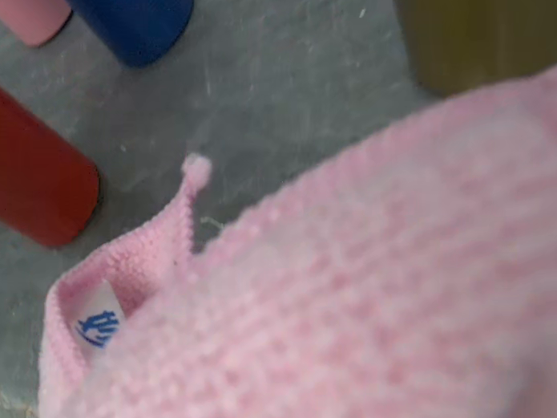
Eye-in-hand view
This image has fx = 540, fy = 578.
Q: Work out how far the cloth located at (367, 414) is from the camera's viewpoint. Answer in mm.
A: 46 mm
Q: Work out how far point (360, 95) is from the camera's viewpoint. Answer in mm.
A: 301 mm
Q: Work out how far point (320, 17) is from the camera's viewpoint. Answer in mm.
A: 330 mm
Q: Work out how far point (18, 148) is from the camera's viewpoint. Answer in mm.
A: 279 mm
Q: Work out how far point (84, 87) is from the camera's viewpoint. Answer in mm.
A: 390 mm
